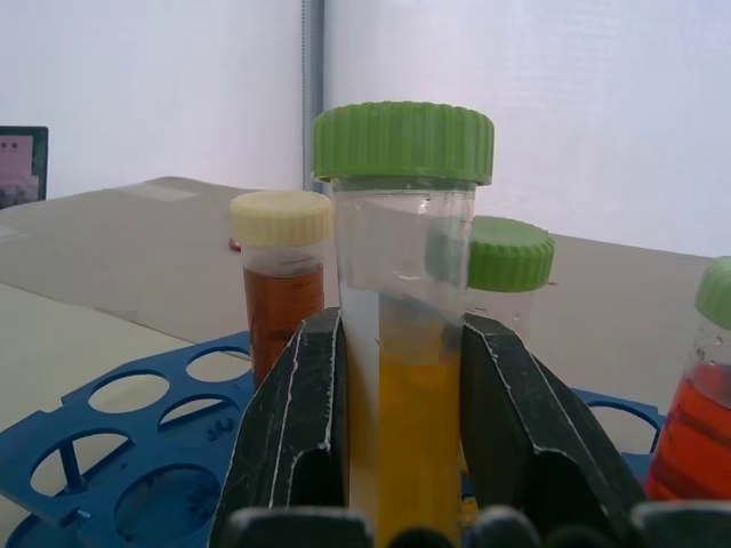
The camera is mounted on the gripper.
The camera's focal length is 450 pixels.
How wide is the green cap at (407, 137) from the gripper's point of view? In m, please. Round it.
about 0.01 metres
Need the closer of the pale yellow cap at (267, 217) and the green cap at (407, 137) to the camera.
the green cap
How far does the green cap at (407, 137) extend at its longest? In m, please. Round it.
about 0.03 metres
